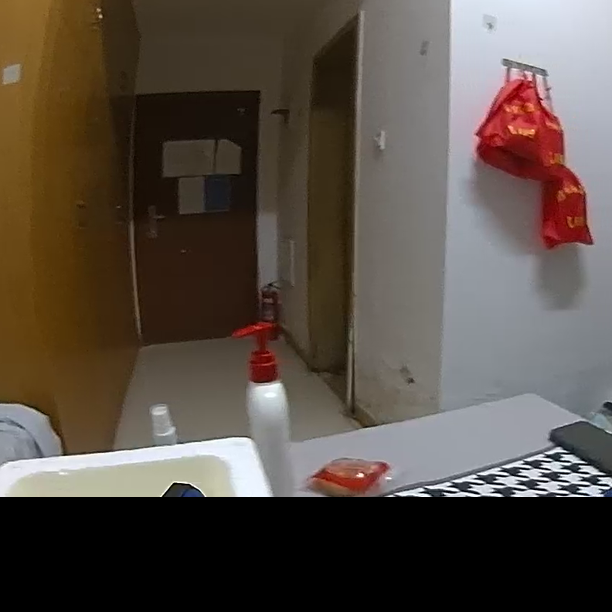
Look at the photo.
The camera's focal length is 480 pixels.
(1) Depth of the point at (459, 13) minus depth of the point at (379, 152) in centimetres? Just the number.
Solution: -56
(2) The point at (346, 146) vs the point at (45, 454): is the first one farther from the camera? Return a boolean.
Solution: true
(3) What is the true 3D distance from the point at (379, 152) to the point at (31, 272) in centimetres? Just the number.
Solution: 140
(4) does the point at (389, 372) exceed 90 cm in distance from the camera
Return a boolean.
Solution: true
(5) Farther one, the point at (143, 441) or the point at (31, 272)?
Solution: point at (143, 441)
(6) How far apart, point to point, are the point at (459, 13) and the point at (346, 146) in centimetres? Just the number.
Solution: 128
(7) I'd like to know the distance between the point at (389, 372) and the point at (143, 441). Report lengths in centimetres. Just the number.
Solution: 127
